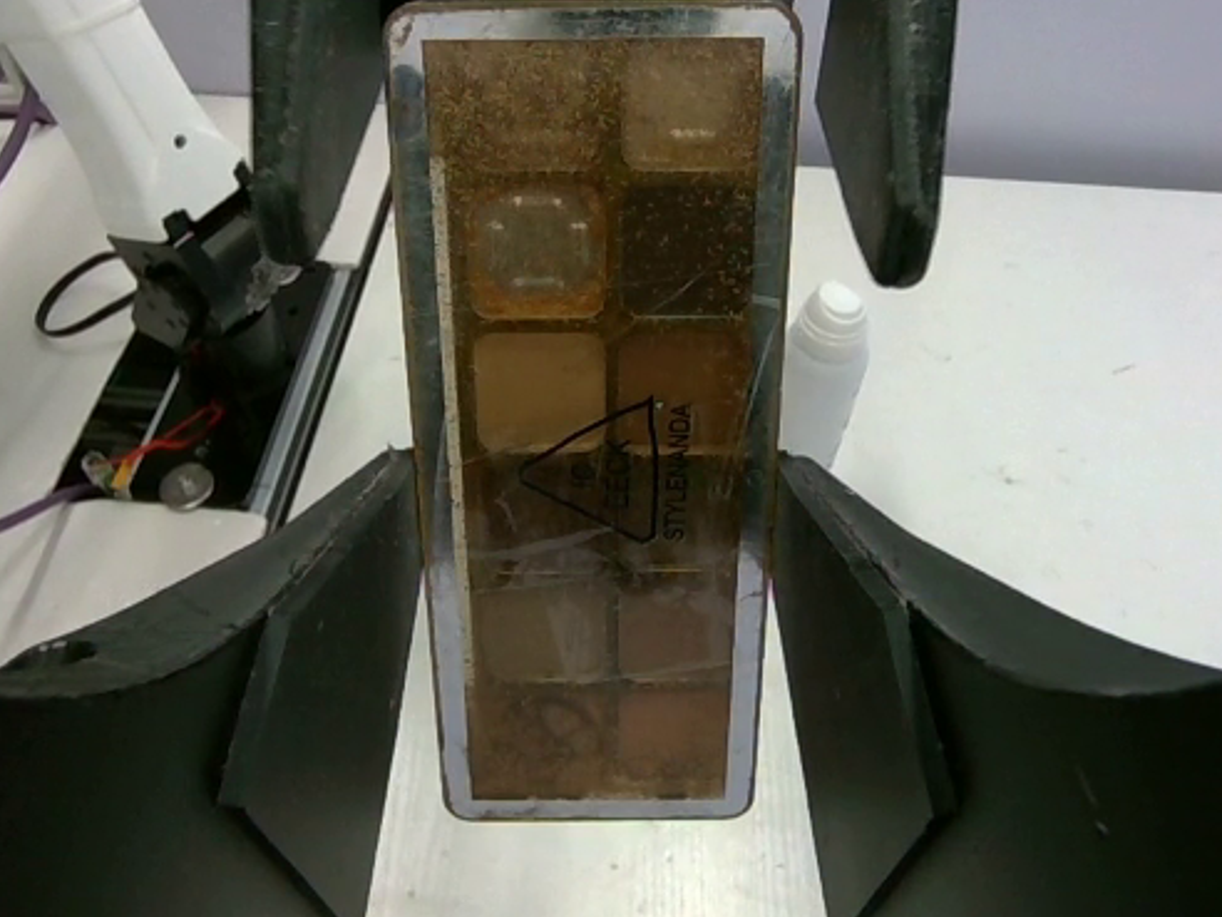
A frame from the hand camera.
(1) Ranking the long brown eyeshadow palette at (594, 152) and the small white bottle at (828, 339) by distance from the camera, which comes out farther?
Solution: The small white bottle.
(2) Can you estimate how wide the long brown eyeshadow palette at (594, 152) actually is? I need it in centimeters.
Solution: 5.0 centimeters.
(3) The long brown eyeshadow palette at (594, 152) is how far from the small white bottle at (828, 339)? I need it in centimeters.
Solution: 35.0 centimeters.
